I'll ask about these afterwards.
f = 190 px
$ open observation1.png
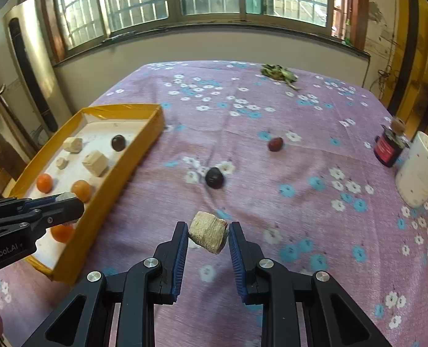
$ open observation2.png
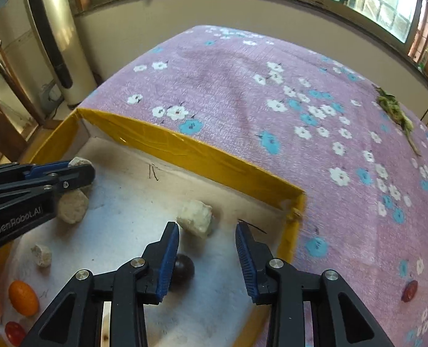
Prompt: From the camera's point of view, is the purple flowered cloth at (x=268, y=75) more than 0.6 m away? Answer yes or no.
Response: no

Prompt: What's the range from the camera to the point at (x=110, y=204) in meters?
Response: 0.144 m.

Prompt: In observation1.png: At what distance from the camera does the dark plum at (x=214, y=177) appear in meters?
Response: I'd say 0.226 m.

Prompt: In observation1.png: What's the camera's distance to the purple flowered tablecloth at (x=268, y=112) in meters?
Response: 0.350 m, roughly.

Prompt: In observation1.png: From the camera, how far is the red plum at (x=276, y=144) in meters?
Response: The camera is 0.266 m from the red plum at (x=276, y=144).

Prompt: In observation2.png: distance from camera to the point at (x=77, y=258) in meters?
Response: I'd say 0.117 m.

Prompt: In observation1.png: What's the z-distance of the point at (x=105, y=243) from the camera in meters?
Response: It's roughly 0.185 m from the lens.

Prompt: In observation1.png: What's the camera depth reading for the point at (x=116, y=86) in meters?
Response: About 0.503 m.

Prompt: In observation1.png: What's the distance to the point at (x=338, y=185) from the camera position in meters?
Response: 0.229 m.

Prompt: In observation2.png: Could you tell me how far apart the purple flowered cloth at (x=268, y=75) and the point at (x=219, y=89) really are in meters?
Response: 0.084 m

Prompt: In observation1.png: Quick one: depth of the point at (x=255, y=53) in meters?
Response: It's 1.027 m away.

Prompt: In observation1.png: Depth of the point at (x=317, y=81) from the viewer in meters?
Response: It's roughly 0.476 m from the lens.

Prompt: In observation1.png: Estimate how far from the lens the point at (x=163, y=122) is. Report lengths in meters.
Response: Maybe 0.319 m.

